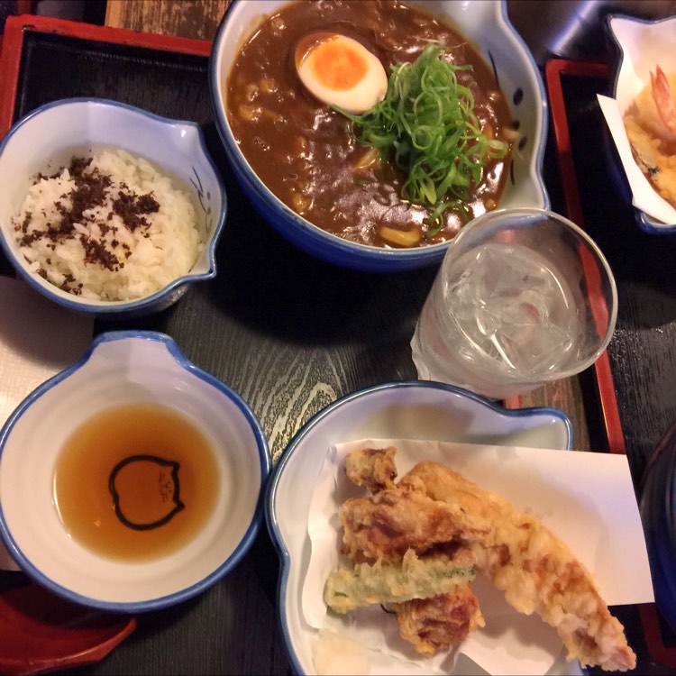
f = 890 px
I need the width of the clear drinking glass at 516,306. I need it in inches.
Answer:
That'd be about 3.2 in.
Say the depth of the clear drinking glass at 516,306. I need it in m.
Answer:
0.417 m or so.
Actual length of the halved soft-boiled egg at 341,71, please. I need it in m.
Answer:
Estimated 0.050 m.
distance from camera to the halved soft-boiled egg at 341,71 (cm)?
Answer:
43.9 cm, roughly.
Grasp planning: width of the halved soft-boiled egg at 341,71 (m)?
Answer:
Just about 0.034 m.
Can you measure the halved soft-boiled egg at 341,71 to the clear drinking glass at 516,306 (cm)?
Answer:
About 14.4 cm, straight-line.
